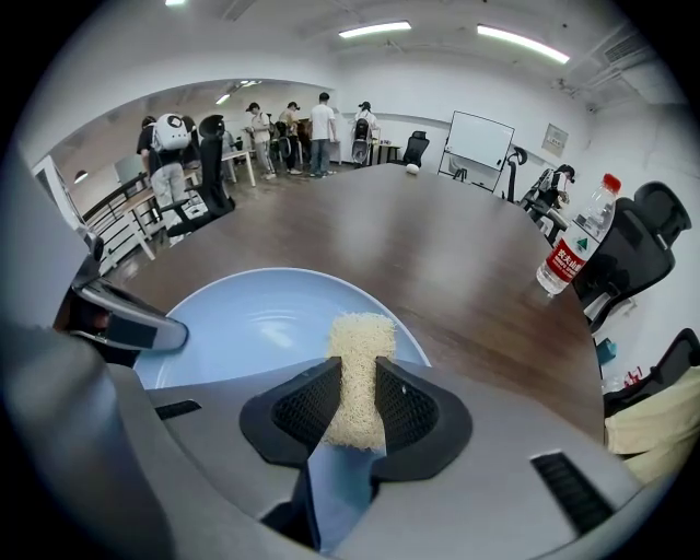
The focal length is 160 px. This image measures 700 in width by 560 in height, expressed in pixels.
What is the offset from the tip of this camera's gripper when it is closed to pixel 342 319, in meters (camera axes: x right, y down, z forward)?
(-0.004, -0.022, 0.014)

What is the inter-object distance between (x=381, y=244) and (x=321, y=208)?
0.175 metres

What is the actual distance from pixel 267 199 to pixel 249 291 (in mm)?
344

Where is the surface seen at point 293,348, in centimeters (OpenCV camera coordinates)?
(-5.4, 5.9, 12.8)

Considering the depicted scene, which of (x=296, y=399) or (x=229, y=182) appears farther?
(x=229, y=182)

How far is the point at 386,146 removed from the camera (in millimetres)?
2800

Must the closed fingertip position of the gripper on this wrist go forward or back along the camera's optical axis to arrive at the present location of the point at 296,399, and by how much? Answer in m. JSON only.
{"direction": "back", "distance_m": 0.045}

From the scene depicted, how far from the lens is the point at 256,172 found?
292.5 cm

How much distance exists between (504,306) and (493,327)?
4.6 cm

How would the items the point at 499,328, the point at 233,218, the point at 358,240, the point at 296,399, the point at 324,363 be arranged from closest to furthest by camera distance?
the point at 296,399, the point at 324,363, the point at 499,328, the point at 358,240, the point at 233,218

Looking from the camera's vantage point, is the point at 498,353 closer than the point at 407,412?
No

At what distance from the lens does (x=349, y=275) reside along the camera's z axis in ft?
0.659

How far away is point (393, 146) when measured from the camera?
9.164 ft

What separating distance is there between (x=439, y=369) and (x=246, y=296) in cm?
19.2

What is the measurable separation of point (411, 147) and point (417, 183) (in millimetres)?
3175

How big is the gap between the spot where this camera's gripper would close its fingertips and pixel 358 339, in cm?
1.4

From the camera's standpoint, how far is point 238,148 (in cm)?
252.0

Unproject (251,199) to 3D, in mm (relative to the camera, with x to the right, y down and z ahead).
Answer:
(-1671, -1236, 2172)

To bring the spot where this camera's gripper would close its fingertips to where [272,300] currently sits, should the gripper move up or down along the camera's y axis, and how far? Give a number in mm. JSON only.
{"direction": "up", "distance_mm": 32}

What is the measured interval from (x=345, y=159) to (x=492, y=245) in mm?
4522

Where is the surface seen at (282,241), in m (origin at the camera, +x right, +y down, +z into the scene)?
(-0.120, -0.060, 0.246)

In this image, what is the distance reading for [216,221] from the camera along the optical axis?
299mm

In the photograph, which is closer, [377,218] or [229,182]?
[377,218]

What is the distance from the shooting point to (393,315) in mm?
121

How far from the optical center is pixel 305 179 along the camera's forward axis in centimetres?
289.2

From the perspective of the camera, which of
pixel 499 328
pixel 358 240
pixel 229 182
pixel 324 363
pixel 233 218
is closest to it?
pixel 324 363

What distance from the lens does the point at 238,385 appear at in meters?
0.102
